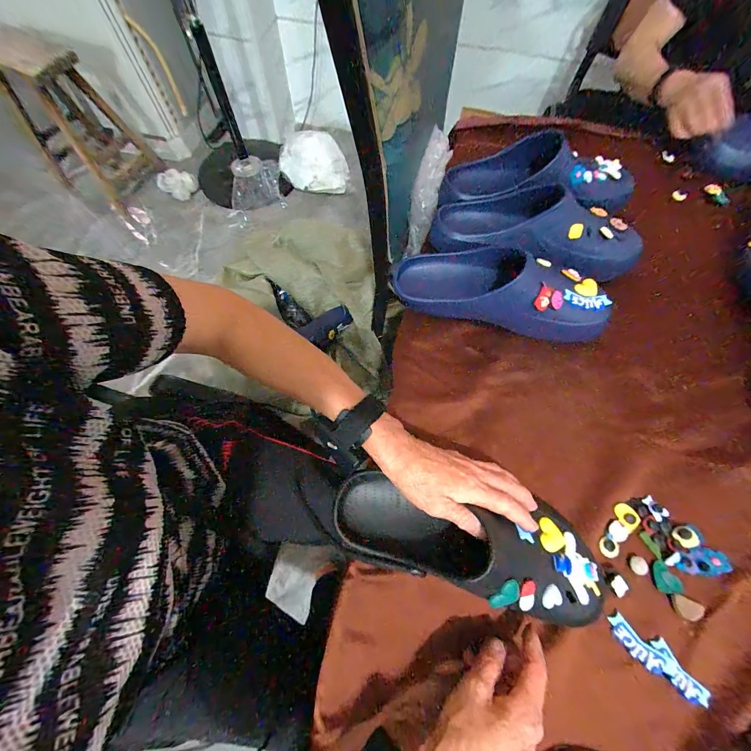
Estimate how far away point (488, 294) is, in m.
0.418
